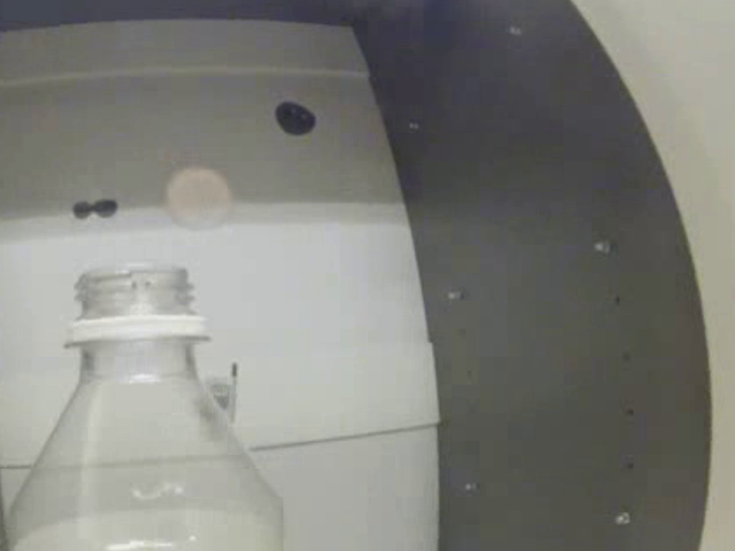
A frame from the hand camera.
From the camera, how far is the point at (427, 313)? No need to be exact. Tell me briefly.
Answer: The depth is 50 cm.
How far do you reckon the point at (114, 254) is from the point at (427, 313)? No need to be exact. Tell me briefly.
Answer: I'd say 27 cm.
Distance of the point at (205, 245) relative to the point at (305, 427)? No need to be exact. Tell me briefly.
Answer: Roughly 19 cm.
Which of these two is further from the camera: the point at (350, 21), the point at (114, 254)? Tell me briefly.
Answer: The point at (350, 21) sits farther back.
